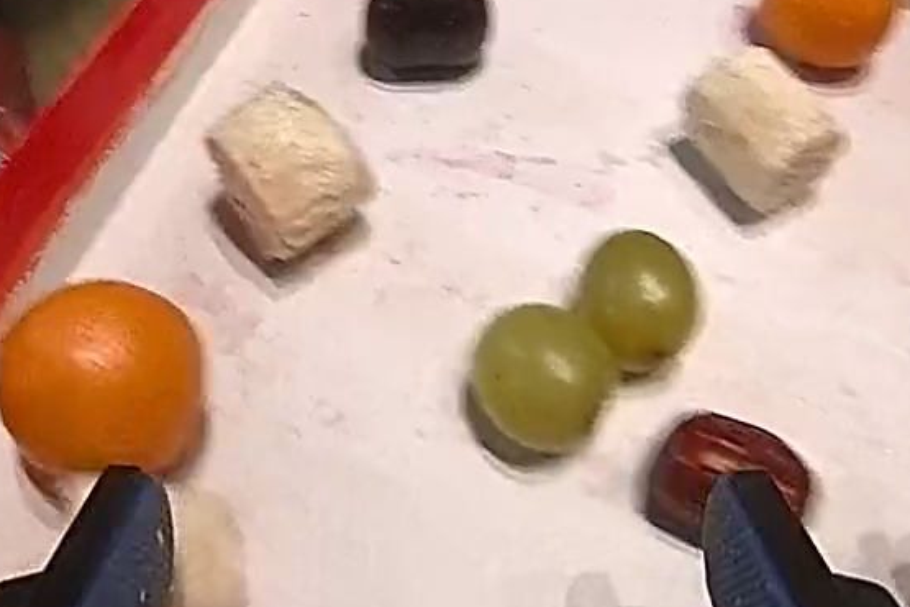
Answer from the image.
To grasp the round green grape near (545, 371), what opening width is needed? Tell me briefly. Probably around 2.3cm.
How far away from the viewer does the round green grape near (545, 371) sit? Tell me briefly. I'd estimate 16.4cm.
